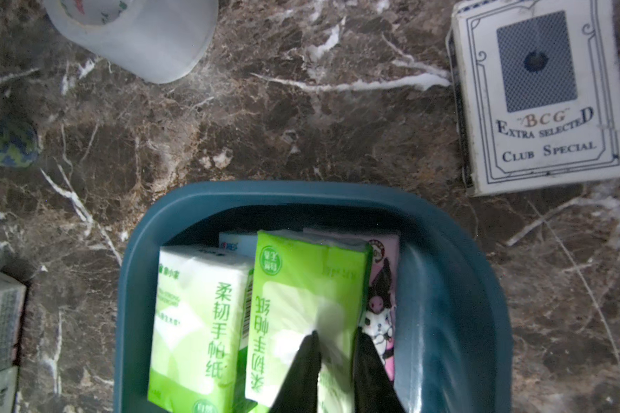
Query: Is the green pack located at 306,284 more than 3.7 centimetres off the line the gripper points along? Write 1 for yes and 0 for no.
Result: 0
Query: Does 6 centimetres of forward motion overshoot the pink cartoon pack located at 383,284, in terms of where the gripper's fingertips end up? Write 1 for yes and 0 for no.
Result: 1
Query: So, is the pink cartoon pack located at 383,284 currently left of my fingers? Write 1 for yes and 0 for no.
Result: 0
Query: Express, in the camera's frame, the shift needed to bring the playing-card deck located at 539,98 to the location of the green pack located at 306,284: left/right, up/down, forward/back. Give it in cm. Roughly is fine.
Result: left 11 centimetres, then down 8 centimetres, then back 2 centimetres
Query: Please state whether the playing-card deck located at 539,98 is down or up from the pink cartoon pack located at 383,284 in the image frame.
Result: up
